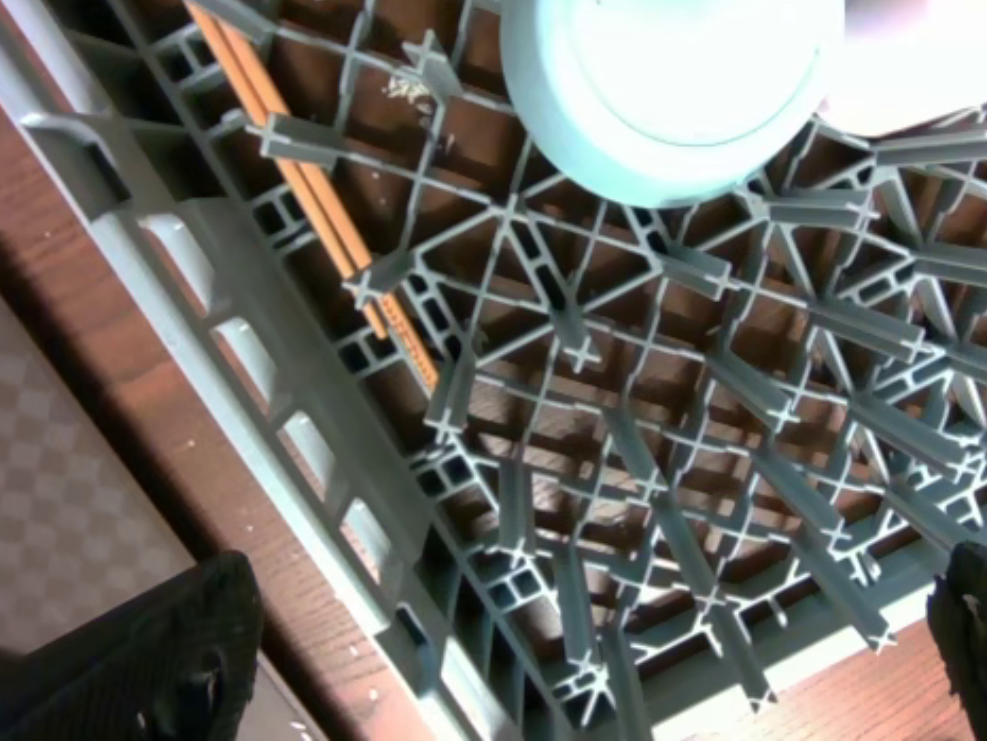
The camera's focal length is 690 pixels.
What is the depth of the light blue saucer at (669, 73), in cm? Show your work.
Physical size: about 10.5 cm
Edges: (508, 91), (826, 91)
Size in pixels = 826 - 508 = 318 px
Distance = focal length * physical size / size in pixels = 690 * 10.5 / 318 = 22.8 cm
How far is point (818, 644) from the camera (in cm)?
34.8
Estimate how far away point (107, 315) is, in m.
0.299
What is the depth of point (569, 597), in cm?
30.3
